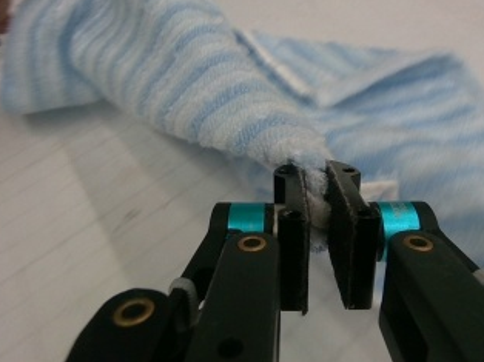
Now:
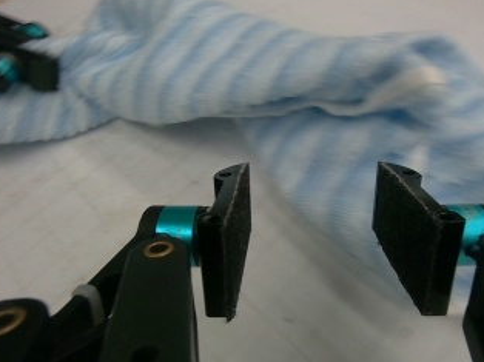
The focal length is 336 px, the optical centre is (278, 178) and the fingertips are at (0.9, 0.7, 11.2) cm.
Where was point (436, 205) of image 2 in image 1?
[360, 201]
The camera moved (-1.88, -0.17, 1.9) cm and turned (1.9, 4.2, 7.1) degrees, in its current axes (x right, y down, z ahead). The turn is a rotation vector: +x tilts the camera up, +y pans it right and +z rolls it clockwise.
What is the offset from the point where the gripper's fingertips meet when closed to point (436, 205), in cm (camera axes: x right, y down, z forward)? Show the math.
Match in image 1: (360, 201)
Lens distortion: small
Without the rotation = (360, 201) rotated by (-1.9, -4.2, -7.1) degrees = (337, 203)
Disparity in x = 337 − 436 = -99 px
Pixels from centre = 337 − 278 = 59 px
Depth = (focal length × move right − pixels from centre × move ahead) / disparity = (336 × (-1.88) − 59 × 1.9) / (-99) = (-631.68 − 112.1) / (-99) = -743.78 / (-99) = 7.5 cm
Right of the camera = (x − centre x) × depth / focal length = (436 − 278) × 7.5 / 336 = 3.5 cm
Down from the camera = (y − centre y) × depth / focal length = (205 − 178) × 7.5 / 336 = 0.6 cm
From the fingertips = (right, down, depth) − fingertips = (3.5, 0.6, 7.5) − (0.9, 0.7, 11.2) = (2.6, -0.1, -3.7) cm
Would closing now pinch that exact spot? maybe
